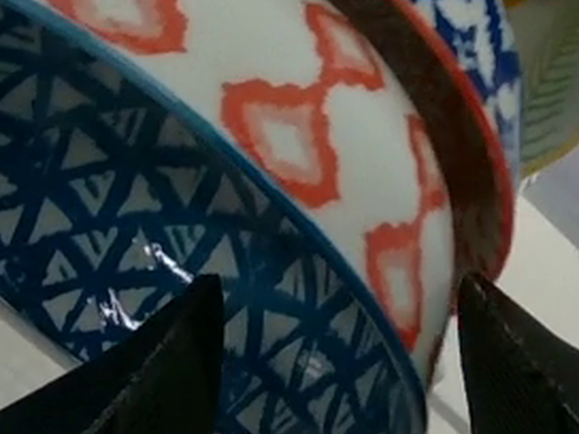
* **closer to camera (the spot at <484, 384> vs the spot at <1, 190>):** The spot at <484, 384>
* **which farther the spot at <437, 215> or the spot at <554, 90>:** The spot at <554, 90>
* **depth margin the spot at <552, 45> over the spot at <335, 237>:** 80 millimeters
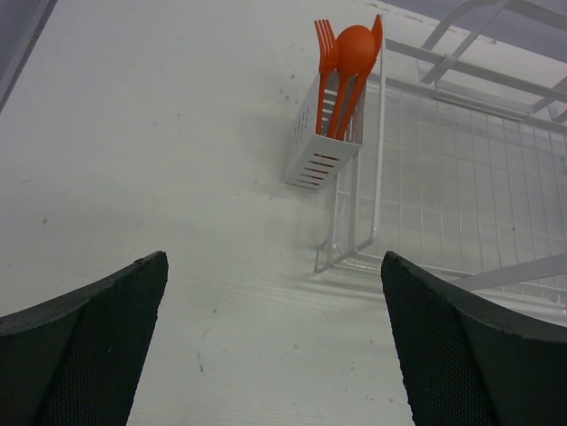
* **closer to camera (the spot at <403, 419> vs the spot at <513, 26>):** The spot at <403, 419>
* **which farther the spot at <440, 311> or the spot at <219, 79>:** The spot at <219, 79>
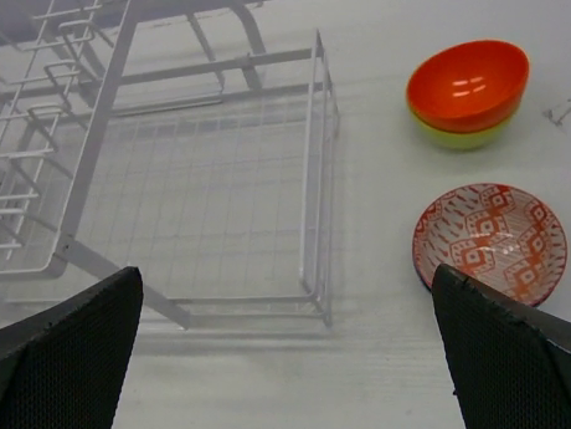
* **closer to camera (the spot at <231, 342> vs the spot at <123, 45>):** The spot at <123, 45>
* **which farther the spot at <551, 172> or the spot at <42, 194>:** The spot at <42, 194>
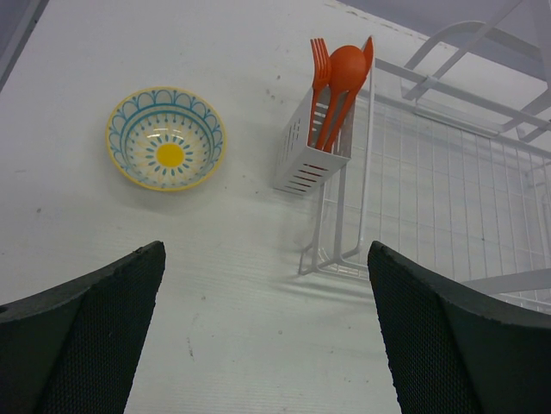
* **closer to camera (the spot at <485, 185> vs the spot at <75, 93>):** The spot at <75, 93>
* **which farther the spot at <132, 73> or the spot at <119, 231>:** The spot at <132, 73>
